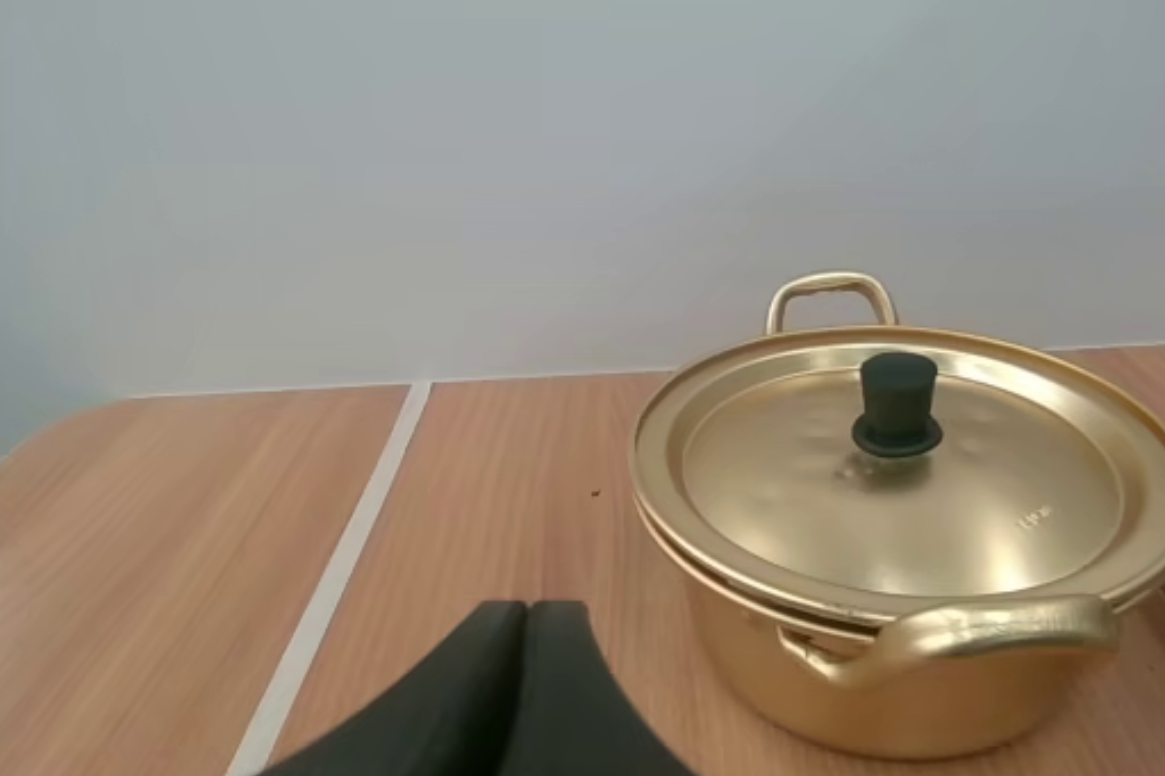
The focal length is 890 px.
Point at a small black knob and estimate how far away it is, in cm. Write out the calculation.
Location: (895, 424)
Opposite edges: (896, 353), (896, 456)
Size in pixels = 456 - 353 = 103 px
Real size ≈ 3.2 cm
Depth = focal length · real size / size in pixels = 890 · 3.2 / 103 = 27.7 cm
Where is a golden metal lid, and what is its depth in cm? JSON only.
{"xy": [1047, 488], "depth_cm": 25.6}
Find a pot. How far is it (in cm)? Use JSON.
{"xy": [915, 522], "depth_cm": 24.5}
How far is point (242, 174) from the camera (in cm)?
44.8
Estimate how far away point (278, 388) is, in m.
0.512
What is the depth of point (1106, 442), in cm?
27.9
